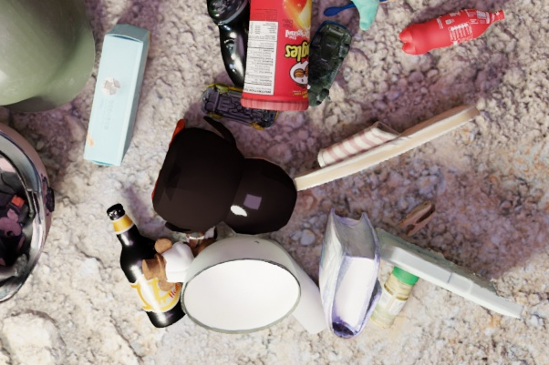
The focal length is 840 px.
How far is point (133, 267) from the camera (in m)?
1.12
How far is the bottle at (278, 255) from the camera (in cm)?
117.3
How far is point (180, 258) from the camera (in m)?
1.10
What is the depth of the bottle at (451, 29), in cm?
111.3
